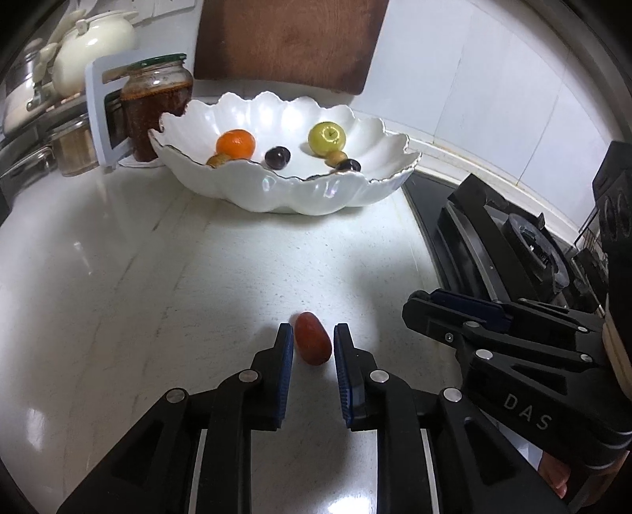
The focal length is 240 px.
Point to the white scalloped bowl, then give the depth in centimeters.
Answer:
(284, 194), 15.3 centimeters

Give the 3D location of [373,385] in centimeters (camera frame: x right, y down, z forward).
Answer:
(2.0, 3.9, 7.2)

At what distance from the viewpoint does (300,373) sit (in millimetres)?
127

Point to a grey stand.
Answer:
(99, 115)

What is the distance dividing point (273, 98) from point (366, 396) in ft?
1.27

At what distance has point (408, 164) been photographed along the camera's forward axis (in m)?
0.21

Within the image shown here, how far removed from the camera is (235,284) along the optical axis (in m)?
0.16

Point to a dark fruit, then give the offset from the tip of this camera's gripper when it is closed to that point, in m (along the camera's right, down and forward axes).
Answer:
(277, 157), offset (-0.037, -0.152, 0.107)

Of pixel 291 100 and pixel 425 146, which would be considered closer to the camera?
pixel 291 100

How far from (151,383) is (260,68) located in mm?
389

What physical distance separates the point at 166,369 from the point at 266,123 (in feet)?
1.10

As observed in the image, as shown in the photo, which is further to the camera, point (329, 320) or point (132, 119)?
point (132, 119)

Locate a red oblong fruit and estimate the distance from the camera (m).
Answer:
(313, 342), 0.126 m

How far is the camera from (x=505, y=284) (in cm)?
16.6

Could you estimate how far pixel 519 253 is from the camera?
189 millimetres

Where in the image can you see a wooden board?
[288,40]

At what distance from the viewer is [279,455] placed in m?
0.10

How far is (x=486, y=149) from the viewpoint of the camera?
1.133 ft

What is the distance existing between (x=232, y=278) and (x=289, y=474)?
0.13 m

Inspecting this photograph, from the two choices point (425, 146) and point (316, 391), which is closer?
point (316, 391)

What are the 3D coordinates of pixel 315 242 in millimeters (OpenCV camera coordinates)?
(1, -21, 197)

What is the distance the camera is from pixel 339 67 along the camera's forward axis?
0.26m

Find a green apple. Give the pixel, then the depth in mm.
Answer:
[326, 135], 263 mm
